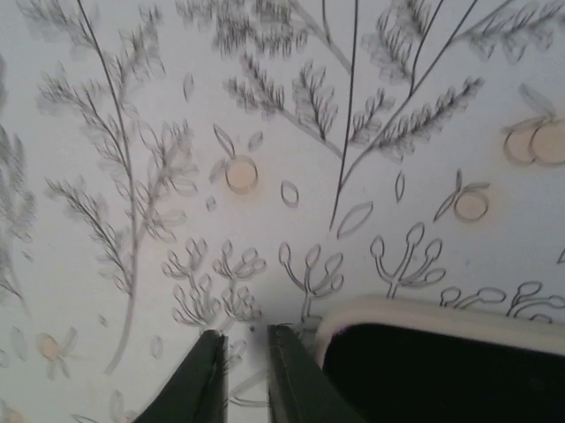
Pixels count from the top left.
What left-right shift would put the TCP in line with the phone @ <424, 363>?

Right by 0.038 meters.

